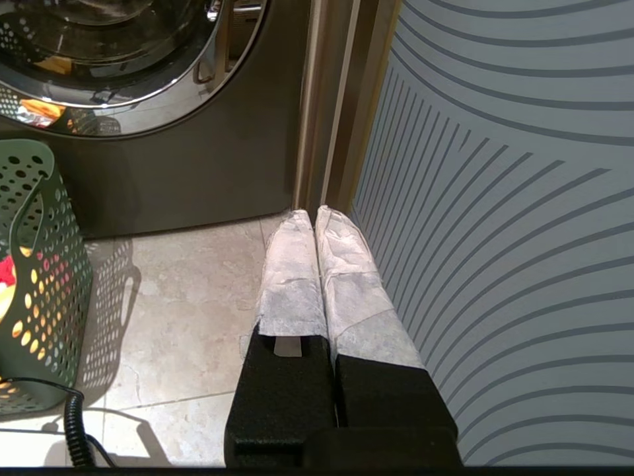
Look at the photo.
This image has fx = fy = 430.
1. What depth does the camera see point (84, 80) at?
About 636 mm.
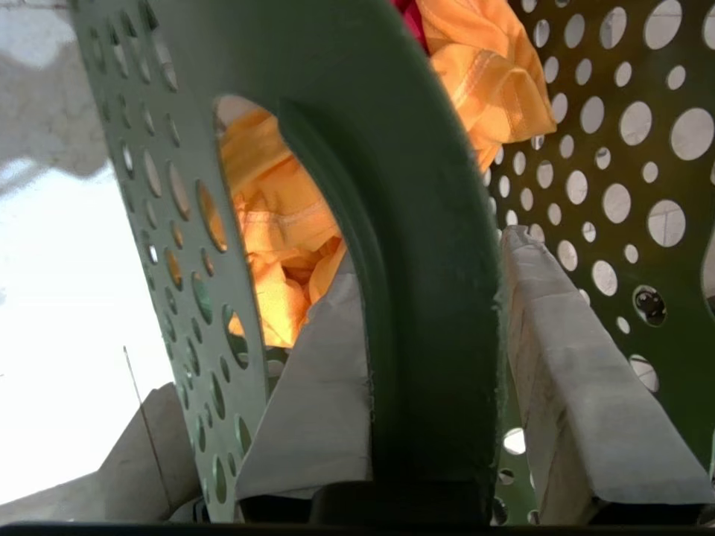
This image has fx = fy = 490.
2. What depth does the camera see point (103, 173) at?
About 526 mm.
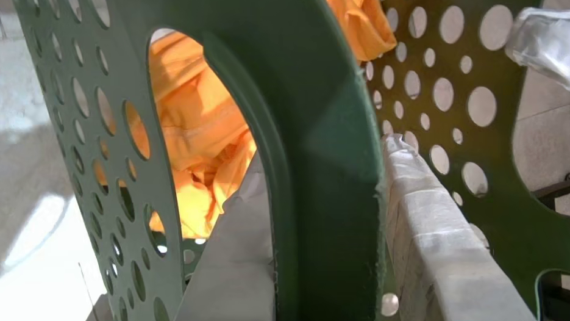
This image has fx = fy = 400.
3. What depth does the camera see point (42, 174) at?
About 606 mm.
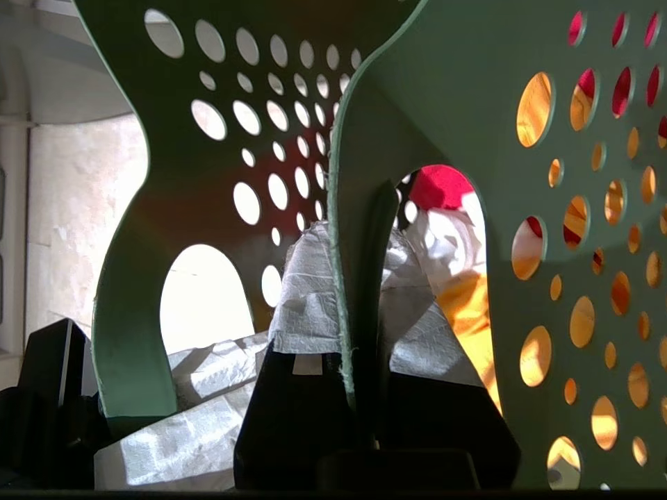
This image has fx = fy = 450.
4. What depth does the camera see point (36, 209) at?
About 1464 mm.
